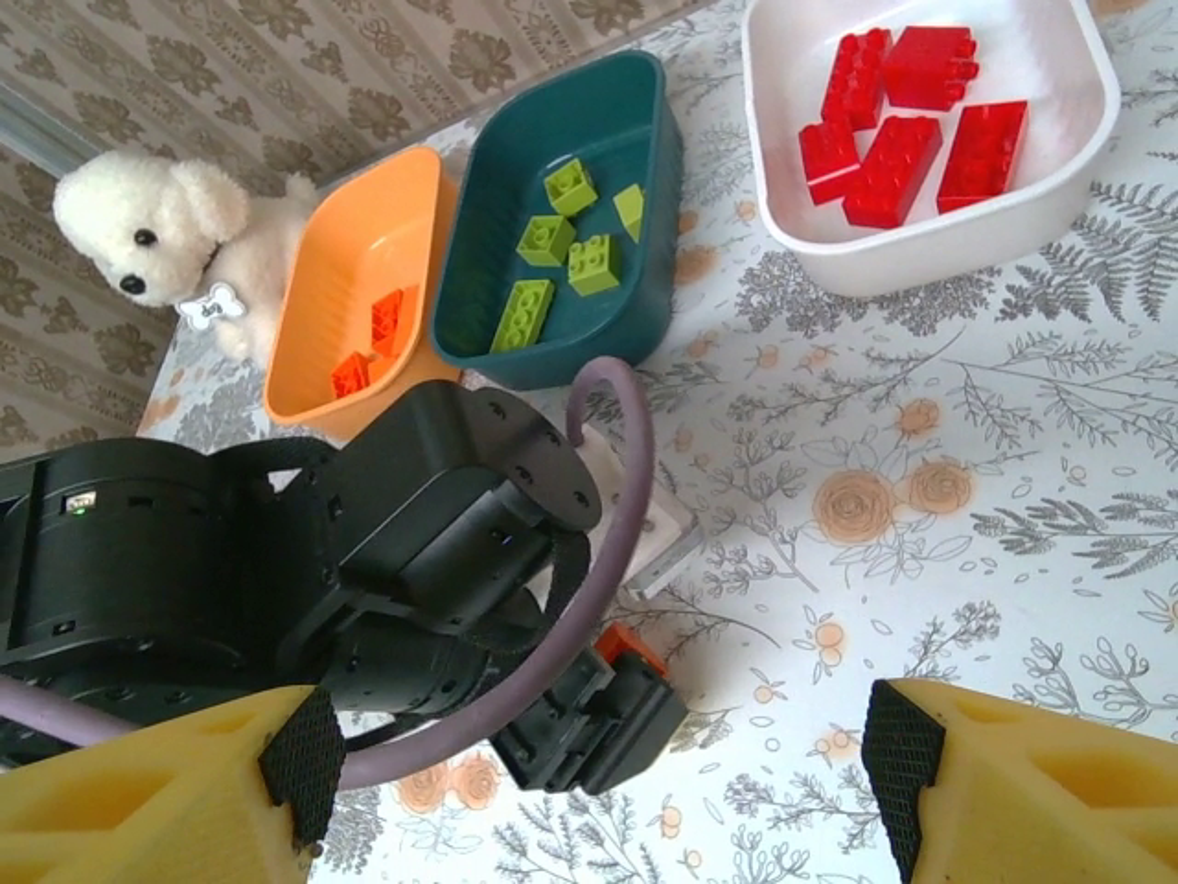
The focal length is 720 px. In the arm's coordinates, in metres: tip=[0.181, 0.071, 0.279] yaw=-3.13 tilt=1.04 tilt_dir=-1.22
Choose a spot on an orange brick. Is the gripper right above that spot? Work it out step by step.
Orange brick: at (623, 645)
Going straight down, the gripper lands at: (924, 795)
Offset right in the image ~ -0.105 m
Offset up in the image ~ 0.065 m
Image right, in the arm's axes = (cos(yaw), sin(yaw)) = (cos(-3.13), sin(-3.13)) = (-1.000, -0.012)
Image up, in the arm's axes = (-sin(yaw), cos(yaw)) = (0.012, -1.000)
Move = offset right * image right + offset up * image up = -0.105 * (-1.000, -0.012) + 0.065 * (0.012, -1.000) = (0.106, -0.064) m
Goal = tip + move = (0.181, 0.071) + (0.106, -0.064) = (0.287, 0.007) m
Length of the move = sqrt(0.106**2 + (-0.064)**2) = 0.124 m
Lined up (within 0.02 m)? 0.124 >= 0.02, so no
